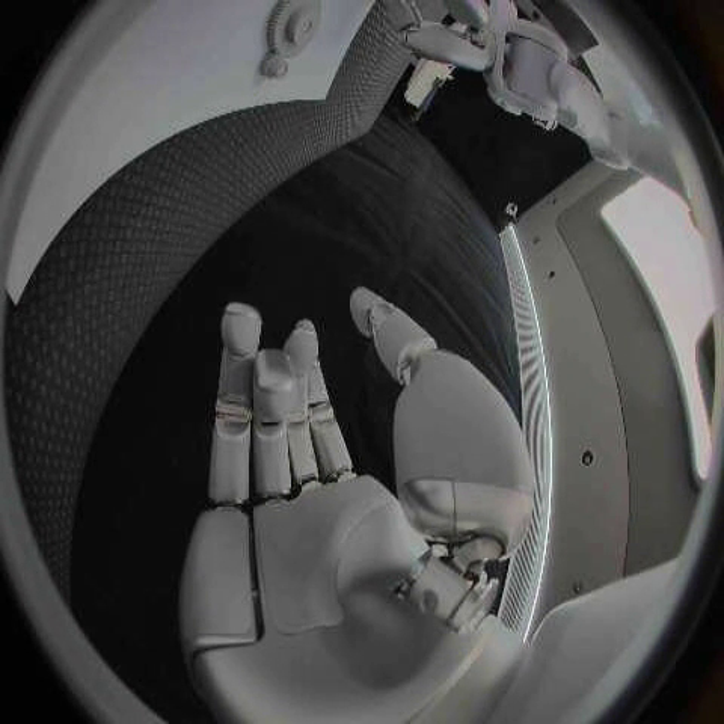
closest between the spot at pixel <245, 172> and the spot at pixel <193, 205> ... spot at pixel <193, 205>
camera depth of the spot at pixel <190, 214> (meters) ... 0.14
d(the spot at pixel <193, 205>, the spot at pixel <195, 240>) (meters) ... 0.04
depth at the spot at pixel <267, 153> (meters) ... 0.19
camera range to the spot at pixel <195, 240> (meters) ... 0.17
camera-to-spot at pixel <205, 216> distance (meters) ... 0.17
